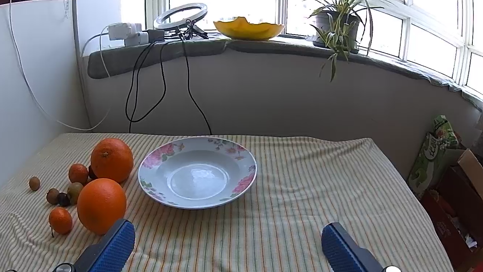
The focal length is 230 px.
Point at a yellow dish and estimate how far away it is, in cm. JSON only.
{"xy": [239, 28], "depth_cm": 49.2}
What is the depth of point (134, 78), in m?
0.566
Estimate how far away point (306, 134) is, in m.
0.627
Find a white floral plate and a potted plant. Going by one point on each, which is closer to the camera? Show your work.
White floral plate: pixel (192, 172), depth ≈ 36.6 cm
Potted plant: pixel (337, 18), depth ≈ 41.7 cm
Depths: 36.6 < 41.7
Closer to the camera: white floral plate
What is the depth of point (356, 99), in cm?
55.4
